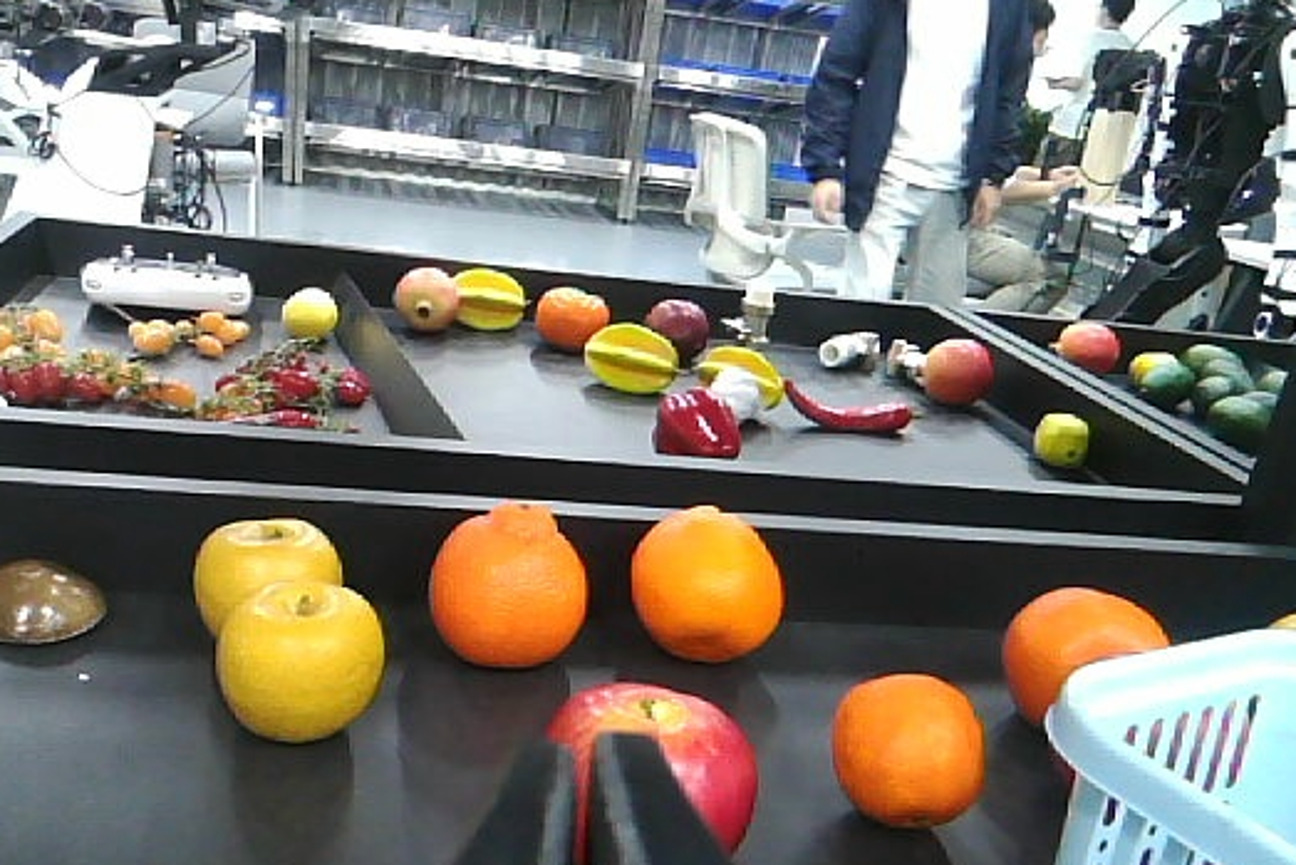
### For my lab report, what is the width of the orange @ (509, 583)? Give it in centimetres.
9.1 centimetres

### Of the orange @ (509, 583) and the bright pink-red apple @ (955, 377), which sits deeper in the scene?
the bright pink-red apple

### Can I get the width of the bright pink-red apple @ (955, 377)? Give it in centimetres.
7.7 centimetres

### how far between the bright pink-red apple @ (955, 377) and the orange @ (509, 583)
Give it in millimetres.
886 millimetres

